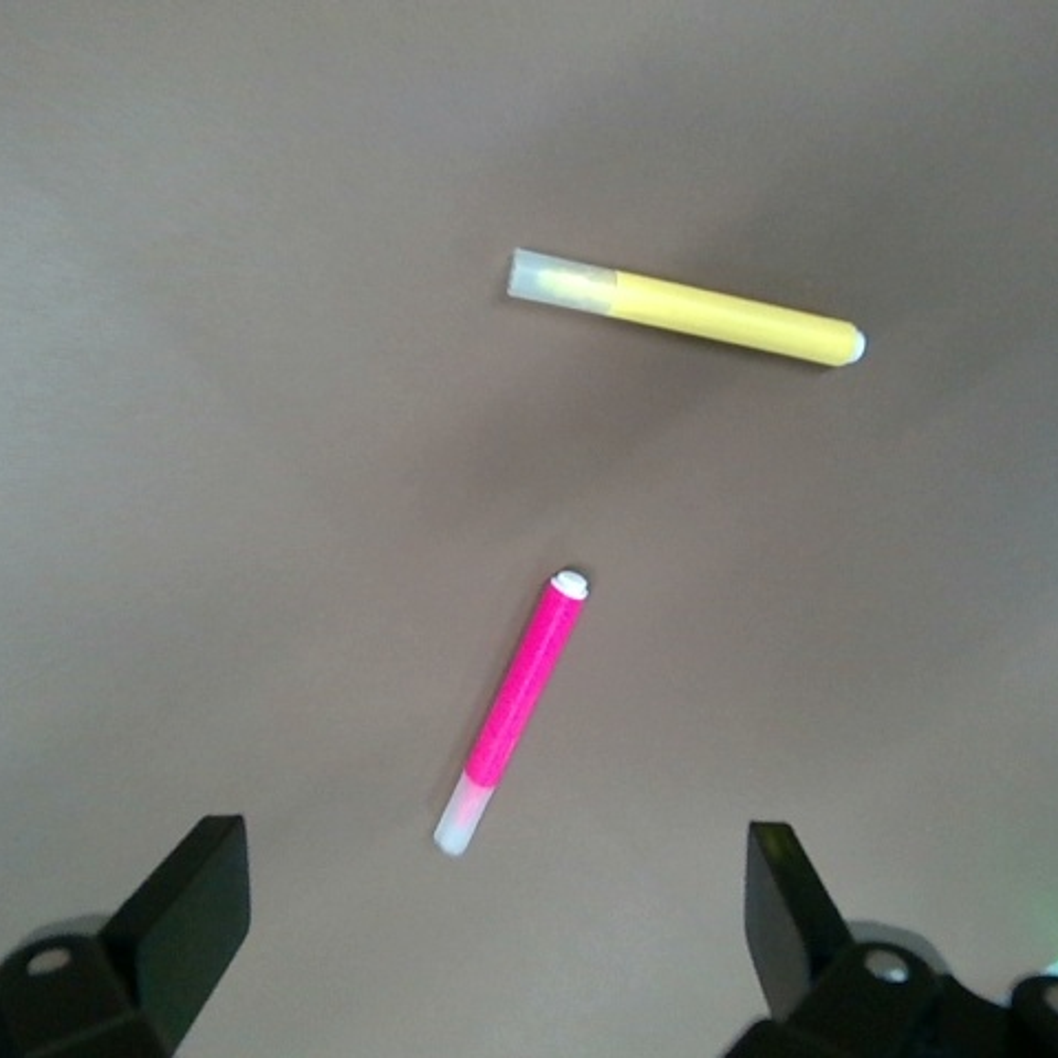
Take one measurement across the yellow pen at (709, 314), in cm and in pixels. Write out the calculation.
True size ≈ 13.3 cm
Edge pixels: (512, 271), (863, 348)
Size in the image = √((863 - 512)² + (348 - 271)²) = 359 px
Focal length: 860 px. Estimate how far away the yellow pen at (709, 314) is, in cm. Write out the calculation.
Depth = focal length · true size / size in the image = 860 · 13.3 / 359 = 31.9 cm
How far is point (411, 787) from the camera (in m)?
0.361
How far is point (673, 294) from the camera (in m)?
0.298
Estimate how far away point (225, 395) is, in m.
0.289
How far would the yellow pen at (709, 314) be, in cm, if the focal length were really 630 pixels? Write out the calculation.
Depth = focal length · true size / size in the image = 630 · 13.3 / 359 = 23.3 cm
